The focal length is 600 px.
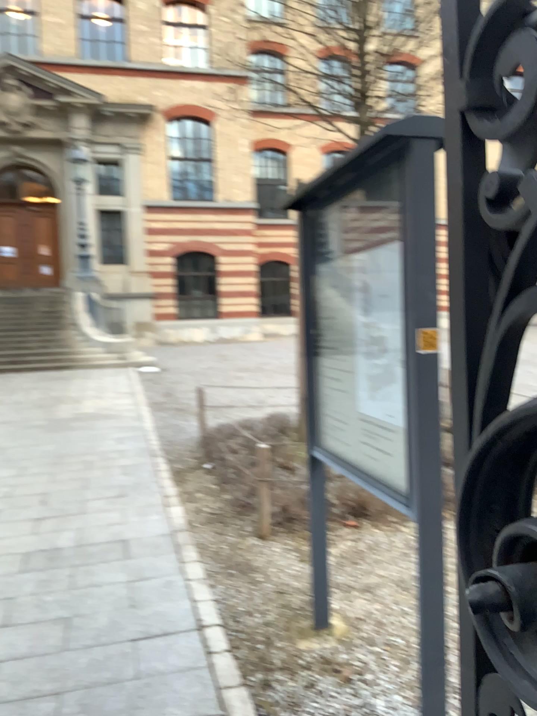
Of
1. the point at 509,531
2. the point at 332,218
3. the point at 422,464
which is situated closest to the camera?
the point at 509,531

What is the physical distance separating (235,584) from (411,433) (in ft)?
5.90

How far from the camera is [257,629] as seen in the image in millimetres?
2773

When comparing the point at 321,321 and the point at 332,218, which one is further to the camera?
the point at 321,321

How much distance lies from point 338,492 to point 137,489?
5.13ft

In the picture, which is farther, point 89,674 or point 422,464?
point 89,674

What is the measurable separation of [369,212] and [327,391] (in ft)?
2.64

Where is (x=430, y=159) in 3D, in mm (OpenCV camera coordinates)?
(455, -531, 1672)

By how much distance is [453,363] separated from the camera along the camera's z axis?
0.51m

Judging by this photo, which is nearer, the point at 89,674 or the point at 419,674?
the point at 419,674

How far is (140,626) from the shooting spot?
2.80 meters

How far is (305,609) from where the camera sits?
2.94m

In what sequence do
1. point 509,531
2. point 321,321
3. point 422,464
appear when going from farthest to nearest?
point 321,321 → point 422,464 → point 509,531

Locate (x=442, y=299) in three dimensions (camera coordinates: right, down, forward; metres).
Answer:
(0.44, -0.13, 1.50)

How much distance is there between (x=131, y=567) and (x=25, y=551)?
76 centimetres

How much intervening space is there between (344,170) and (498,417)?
75.1 inches

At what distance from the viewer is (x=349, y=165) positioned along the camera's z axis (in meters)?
2.17

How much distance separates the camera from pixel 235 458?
4902mm

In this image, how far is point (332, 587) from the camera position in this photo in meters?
3.15

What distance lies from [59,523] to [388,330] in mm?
3057

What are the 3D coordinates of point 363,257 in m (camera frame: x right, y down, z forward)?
(0.35, -0.33, 2.16)

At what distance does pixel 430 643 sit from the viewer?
1.75 metres

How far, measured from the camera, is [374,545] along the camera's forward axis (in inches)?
143
